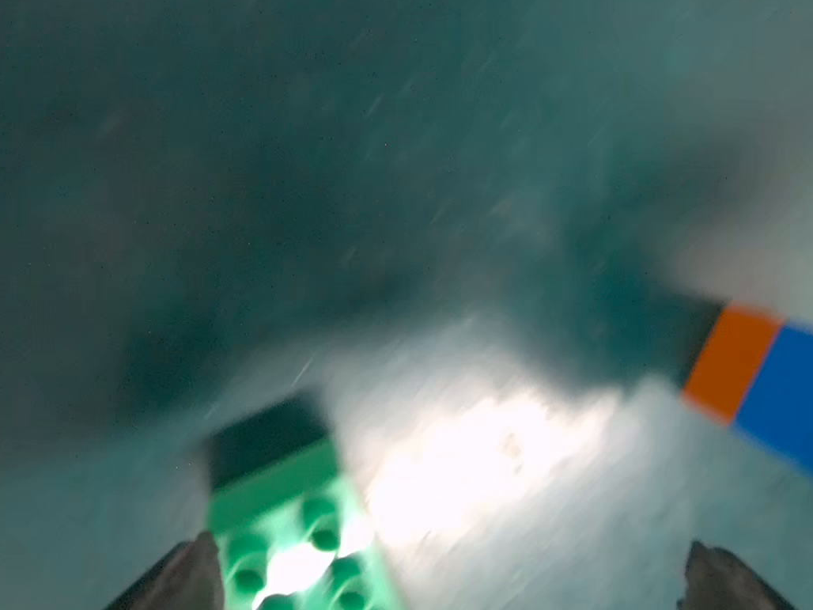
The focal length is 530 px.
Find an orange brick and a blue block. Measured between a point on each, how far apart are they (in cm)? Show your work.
Orange brick: at (732, 358), depth ≈ 15.0 cm
Blue block: at (785, 400), depth ≈ 13.4 cm
Offset in the image plane ≈ 0.9 cm
Depth offset = 15.0 - 13.4 = 1.6 cm
Distance = √(offset in the image plane² + depth offset²) = √(0.9² + 1.6²) = 1.8 cm
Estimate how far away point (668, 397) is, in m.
0.159
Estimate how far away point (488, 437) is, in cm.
14.3
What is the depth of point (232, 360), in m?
0.119
